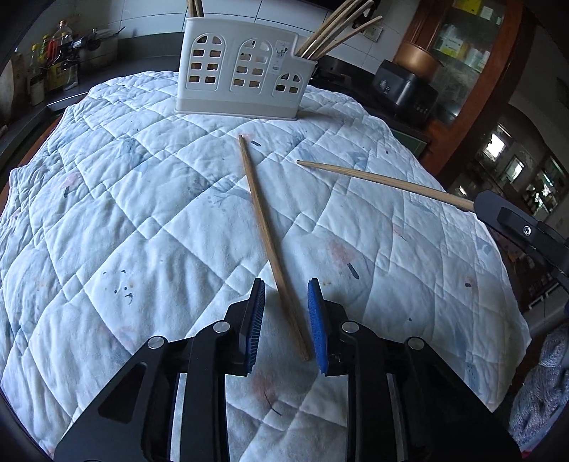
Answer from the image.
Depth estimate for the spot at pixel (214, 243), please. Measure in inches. 5.7 in
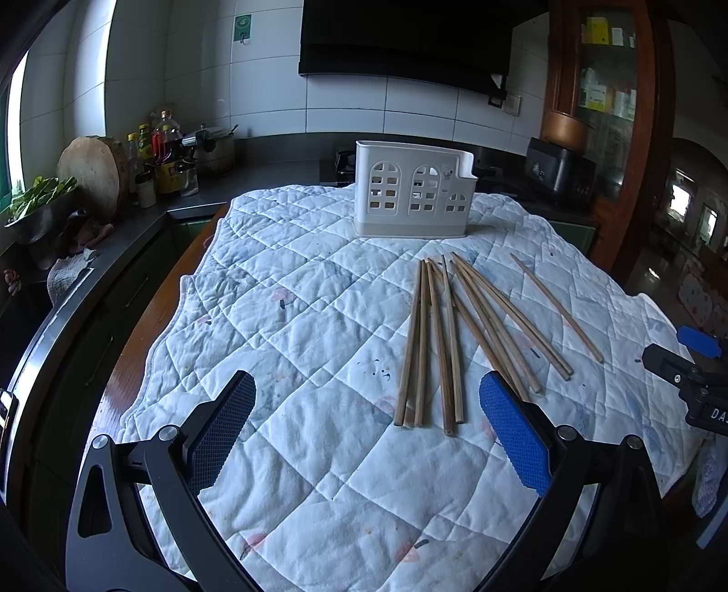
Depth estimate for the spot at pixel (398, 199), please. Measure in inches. 15.5 in
